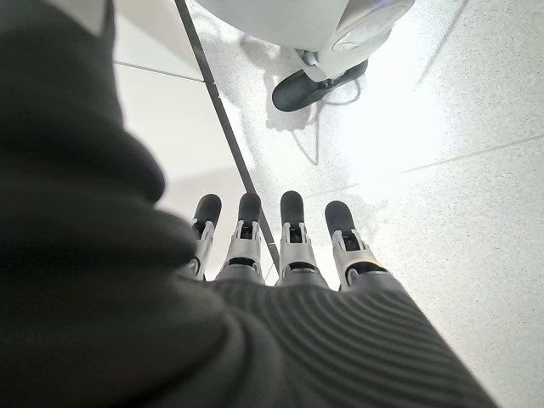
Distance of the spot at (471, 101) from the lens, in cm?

Roughly 44.6 centimetres.

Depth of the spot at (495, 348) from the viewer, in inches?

It's about 21.8 inches away.

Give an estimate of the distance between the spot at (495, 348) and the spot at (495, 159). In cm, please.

Around 42.7 centimetres.

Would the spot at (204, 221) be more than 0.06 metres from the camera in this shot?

yes

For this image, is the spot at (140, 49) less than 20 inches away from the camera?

yes

